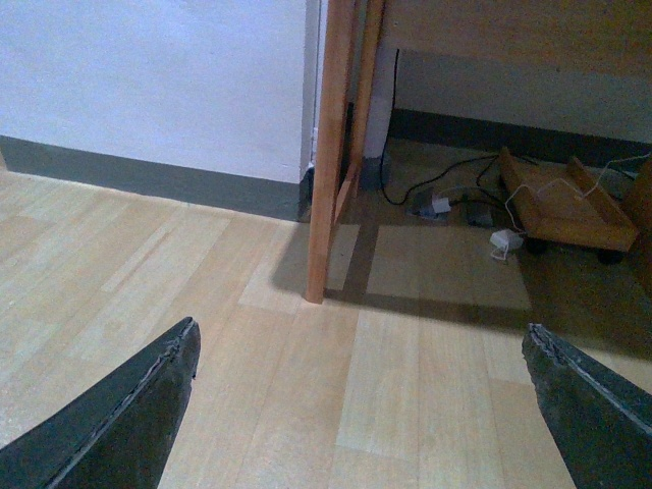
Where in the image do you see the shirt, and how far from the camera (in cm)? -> I can't see the shirt here.
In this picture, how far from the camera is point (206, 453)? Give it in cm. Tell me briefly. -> Around 58.7cm.
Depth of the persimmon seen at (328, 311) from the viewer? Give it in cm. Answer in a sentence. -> I can't see the persimmon here.
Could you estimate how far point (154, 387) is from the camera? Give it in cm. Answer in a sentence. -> I'd say 7.8cm.
